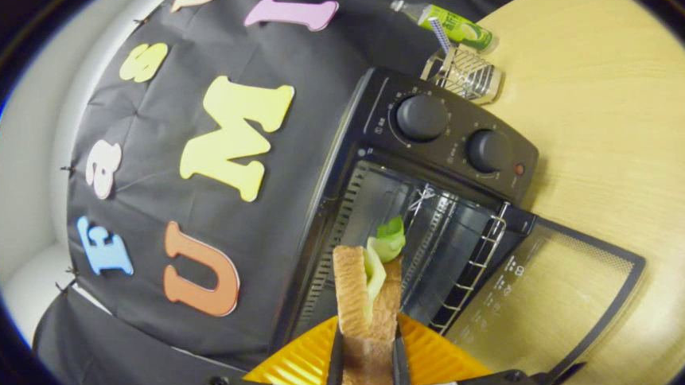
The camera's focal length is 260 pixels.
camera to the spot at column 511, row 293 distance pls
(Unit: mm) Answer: 177 mm
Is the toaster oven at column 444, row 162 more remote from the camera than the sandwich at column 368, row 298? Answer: yes
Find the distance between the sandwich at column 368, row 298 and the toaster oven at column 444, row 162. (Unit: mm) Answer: 109 mm
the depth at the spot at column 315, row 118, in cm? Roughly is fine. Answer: 60 cm
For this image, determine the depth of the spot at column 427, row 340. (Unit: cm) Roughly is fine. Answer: 10 cm
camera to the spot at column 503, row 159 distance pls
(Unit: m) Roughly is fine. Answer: 0.16 m
